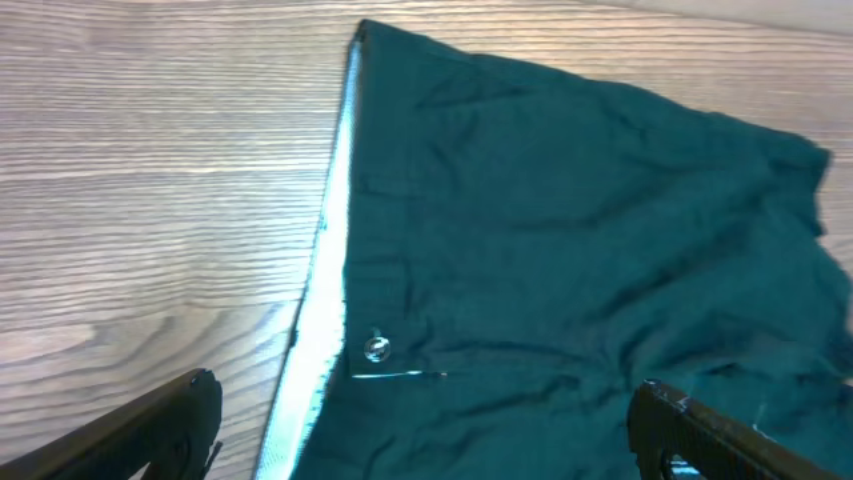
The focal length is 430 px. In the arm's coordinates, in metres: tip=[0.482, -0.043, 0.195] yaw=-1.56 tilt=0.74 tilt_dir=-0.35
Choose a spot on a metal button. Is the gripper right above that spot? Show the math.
Metal button: pixel (377, 347)
Spot straight below the gripper: (330, 358)
Gap right in the image ~ 0.028 m
Gap up in the image ~ 0.007 m
Image right, in the arm's axes = (cos(yaw), sin(yaw)) = (cos(-1.56), sin(-1.56)) = (0.011, -1.000)
Image up, in the arm's axes = (-sin(yaw), cos(yaw)) = (1.000, 0.011)
Move = gap right * image right + gap up * image up = 0.028 * (0.011, -1.000) + 0.007 * (1.000, 0.011) = (0.007, -0.028) m
New position = tip + move = (0.482, -0.043) + (0.007, -0.028) = (0.489, -0.071) m
Length of the move = sqrt(0.007**2 + (-0.028)**2) = 0.029 m
Lined up (within 0.02 m)? 0.029 >= 0.02, so no
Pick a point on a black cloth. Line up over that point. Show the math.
Black cloth: pixel (588, 258)
Spot straight below the gripper: (330, 358)
Gap right in the image ~ 0.196 m
Gap up in the image ~ 0.076 m
Image right, in the arm's axes = (cos(yaw), sin(yaw)) = (cos(-1.56), sin(-1.56)) = (0.011, -1.000)
Image up, in the arm's axes = (-sin(yaw), cos(yaw)) = (1.000, 0.011)
Move = gap right * image right + gap up * image up = 0.196 * (0.011, -1.000) + 0.076 * (1.000, 0.011) = (0.078, -0.195) m
New position = tip + move = (0.482, -0.043) + (0.078, -0.195) = (0.560, -0.238) m
Length of the move = sqrt(0.078**2 + (-0.195)**2) = 0.210 m
Lined up before the move (within 0.02 m)? 0.210 >= 0.02, so no
